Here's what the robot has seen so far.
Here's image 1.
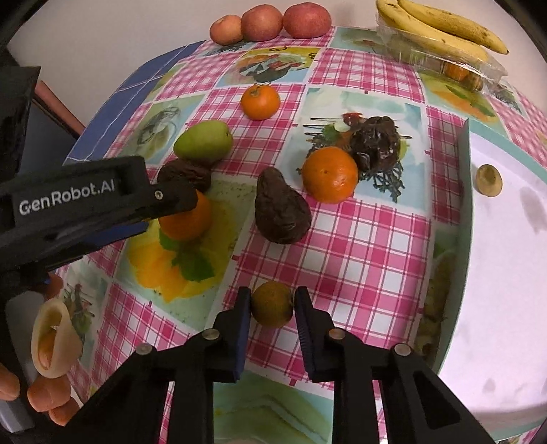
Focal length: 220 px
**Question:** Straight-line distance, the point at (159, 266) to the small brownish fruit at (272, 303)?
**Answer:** Somewhere around 10.5 centimeters.

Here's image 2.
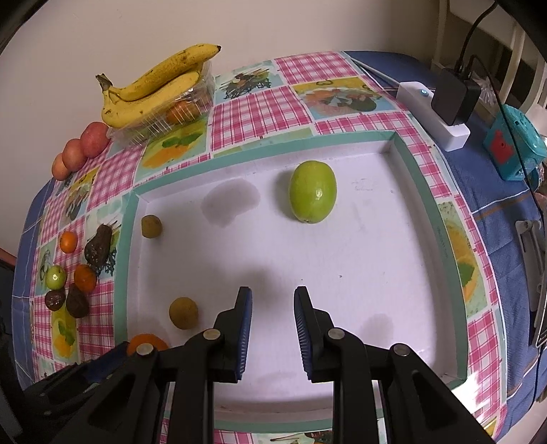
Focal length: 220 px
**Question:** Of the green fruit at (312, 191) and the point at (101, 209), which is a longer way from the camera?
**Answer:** My answer is the point at (101, 209).

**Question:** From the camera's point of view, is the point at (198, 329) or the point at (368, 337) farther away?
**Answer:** The point at (198, 329) lies farther out.

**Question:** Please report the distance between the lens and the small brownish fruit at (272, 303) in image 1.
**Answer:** About 10.2 centimeters.

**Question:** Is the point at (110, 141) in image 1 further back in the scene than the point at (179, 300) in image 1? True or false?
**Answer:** true

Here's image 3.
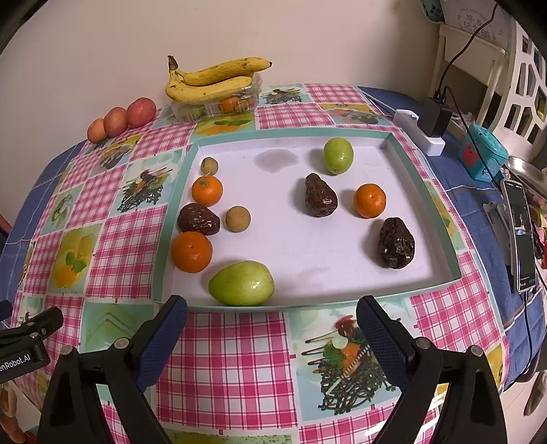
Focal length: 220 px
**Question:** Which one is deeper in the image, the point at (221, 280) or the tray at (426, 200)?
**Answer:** Looks like the tray at (426, 200).

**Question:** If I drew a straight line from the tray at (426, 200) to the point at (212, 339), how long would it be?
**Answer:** That's roughly 26.8 centimeters.

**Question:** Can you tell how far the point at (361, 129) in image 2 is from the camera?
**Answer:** The depth is 21.3 centimeters.

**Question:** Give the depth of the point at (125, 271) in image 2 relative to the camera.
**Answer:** It's roughly 18.1 centimeters from the lens.

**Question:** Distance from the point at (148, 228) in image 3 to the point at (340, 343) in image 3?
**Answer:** My estimate is 24.5 centimeters.

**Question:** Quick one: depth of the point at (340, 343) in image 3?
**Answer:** I'd say 15.4 centimeters.

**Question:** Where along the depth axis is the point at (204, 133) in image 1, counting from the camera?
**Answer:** Approximately 15.5 centimeters.

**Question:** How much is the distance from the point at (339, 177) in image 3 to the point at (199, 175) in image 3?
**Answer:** About 18.2 centimeters.

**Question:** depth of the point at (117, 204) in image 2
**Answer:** Maybe 25.0 centimeters.

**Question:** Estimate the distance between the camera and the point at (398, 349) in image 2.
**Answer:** Close to 6.0 centimeters.

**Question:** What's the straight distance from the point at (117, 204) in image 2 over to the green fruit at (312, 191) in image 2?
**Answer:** 26.4 centimeters or so.

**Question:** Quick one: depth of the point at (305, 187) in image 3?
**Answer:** Around 25.2 centimeters.

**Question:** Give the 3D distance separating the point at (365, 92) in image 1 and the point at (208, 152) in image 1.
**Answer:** Close to 15.9 centimeters.

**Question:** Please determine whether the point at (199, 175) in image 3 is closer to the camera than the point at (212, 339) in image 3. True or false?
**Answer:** false

